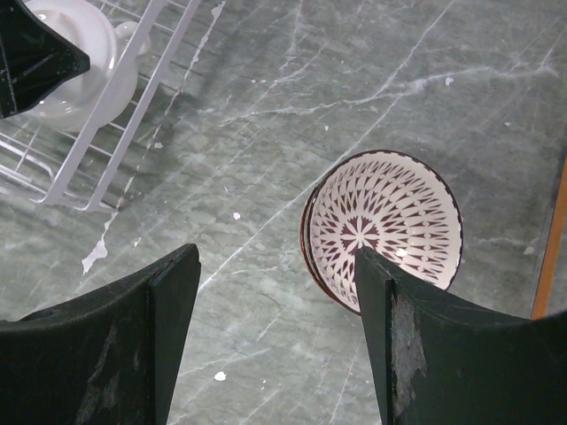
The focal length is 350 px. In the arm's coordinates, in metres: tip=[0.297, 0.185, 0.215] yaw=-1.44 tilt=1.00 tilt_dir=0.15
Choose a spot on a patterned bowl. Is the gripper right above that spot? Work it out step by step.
Patterned bowl: pixel (383, 201)
Going straight down, the gripper lands at: (293, 250)
Error right in the picture ≈ 0.073 m
Error up in the picture ≈ 0.038 m
Picture right, in the arm's axes = (cos(yaw), sin(yaw)) = (cos(-1.44), sin(-1.44)) = (0.130, -0.991)
Picture up, in the arm's axes = (-sin(yaw), cos(yaw)) = (0.991, 0.130)
Move = error right × picture right + error up × picture up = 0.073 × (0.130, -0.991) + 0.038 × (0.991, 0.130) = (0.047, -0.067) m
Target = tip + move = (0.297, 0.185) + (0.047, -0.067) = (0.344, 0.118) m
Distance to move = √(0.047² + (-0.067)²) = 0.082 m
Lined up (within 0.02 m)? 0.082 ≥ 0.02, so no
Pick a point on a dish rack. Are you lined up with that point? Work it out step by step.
Dish rack: pixel (50, 167)
Going straight down, the gripper lands at: (293, 250)
Error right in the picture ≈ -0.256 m
Error up in the picture ≈ 0.084 m
Picture right, in the arm's axes = (cos(yaw), sin(yaw)) = (cos(-1.44), sin(-1.44)) = (0.130, -0.991)
Picture up, in the arm's axes = (-sin(yaw), cos(yaw)) = (0.991, 0.130)
Move = error right × picture right + error up × picture up = -0.256 × (0.130, -0.991) + 0.084 × (0.991, 0.130) = (0.050, 0.265) m
Target = tip + move = (0.297, 0.185) + (0.050, 0.265) = (0.347, 0.450) m
Distance to move = √(0.050² + 0.265²) = 0.270 m
Lined up (within 0.02 m)? 0.270 ≥ 0.02, so no
